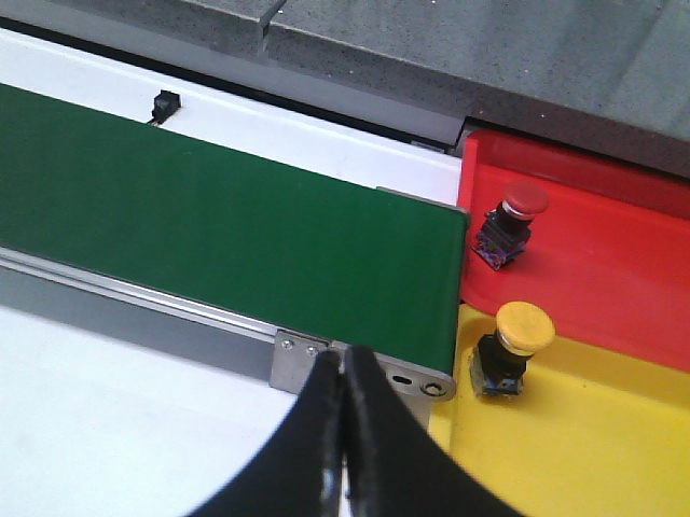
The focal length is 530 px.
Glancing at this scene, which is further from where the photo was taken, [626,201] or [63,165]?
[626,201]

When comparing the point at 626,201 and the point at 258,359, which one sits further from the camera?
the point at 626,201

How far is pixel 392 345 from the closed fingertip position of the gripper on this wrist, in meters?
0.21

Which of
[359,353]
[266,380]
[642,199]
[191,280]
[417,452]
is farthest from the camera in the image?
[642,199]

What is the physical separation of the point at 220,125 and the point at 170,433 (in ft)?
1.10

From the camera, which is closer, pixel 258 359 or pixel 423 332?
pixel 423 332

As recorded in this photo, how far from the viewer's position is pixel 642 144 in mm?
518

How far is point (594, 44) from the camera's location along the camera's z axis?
627mm

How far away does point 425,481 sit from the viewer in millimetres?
67

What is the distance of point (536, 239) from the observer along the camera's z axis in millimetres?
514

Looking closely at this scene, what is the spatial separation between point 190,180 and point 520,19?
18.30 inches

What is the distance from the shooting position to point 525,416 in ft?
1.26

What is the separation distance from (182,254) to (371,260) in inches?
5.00

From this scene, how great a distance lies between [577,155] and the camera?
55.5 centimetres

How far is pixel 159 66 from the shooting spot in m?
0.61

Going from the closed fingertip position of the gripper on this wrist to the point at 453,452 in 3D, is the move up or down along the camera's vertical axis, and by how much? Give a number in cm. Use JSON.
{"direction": "down", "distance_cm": 10.6}

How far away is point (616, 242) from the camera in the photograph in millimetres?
527

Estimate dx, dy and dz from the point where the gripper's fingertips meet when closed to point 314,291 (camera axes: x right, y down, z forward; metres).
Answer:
(-0.021, -0.002, 0.229)

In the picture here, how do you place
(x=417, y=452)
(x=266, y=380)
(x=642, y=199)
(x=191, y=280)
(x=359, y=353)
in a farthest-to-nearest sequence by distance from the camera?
(x=642, y=199)
(x=266, y=380)
(x=191, y=280)
(x=359, y=353)
(x=417, y=452)

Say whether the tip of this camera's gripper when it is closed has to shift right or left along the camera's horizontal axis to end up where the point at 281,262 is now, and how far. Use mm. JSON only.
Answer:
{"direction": "left", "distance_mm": 43}

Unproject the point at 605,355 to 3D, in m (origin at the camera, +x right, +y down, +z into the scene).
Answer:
(0.196, 0.082, 0.398)

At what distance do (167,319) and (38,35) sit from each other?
44.1 centimetres

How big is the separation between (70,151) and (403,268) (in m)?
0.26

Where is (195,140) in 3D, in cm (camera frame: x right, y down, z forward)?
(-11.7, -8.4, 42.6)

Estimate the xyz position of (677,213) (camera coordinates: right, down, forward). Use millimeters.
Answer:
(355, -34, 566)

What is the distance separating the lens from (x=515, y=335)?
0.34 meters

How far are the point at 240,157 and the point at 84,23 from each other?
32.3cm
